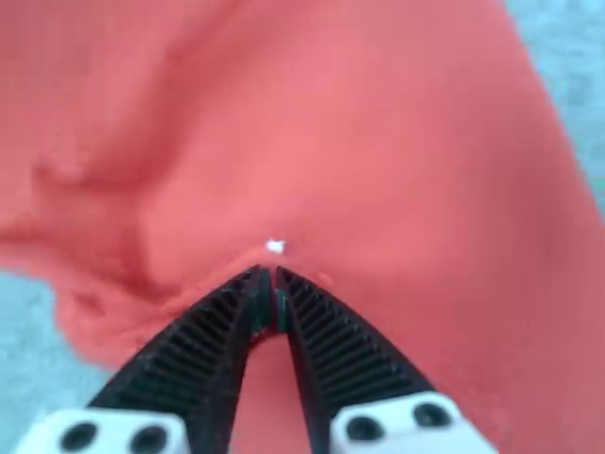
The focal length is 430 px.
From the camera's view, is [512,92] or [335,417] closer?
[335,417]

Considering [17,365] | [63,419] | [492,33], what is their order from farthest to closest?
[17,365], [492,33], [63,419]

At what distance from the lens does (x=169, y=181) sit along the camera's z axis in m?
0.125

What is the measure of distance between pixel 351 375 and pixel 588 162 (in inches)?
4.01

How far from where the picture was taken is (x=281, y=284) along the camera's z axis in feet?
0.405

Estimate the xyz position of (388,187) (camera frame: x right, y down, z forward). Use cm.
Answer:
(2.7, -1.0, 12.6)

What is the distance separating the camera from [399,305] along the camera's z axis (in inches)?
5.35

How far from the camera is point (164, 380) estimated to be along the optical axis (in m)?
0.086

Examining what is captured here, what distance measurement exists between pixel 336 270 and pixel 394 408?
0.197 feet

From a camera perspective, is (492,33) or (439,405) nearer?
(439,405)

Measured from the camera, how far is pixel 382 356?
0.307 feet

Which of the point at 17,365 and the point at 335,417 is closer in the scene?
the point at 335,417

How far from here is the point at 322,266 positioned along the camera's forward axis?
133mm

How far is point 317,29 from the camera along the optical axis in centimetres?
11.2

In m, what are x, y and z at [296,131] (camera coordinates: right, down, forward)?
(0.000, -0.026, 0.121)

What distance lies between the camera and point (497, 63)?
0.117 metres

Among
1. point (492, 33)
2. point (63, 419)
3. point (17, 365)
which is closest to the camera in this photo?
point (63, 419)

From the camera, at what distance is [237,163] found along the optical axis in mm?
123

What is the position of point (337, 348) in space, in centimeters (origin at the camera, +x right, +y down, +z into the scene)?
(0.9, 2.8, 9.7)

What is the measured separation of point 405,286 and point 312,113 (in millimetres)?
60

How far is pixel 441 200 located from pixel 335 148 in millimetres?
35

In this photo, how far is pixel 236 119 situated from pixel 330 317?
0.060 meters
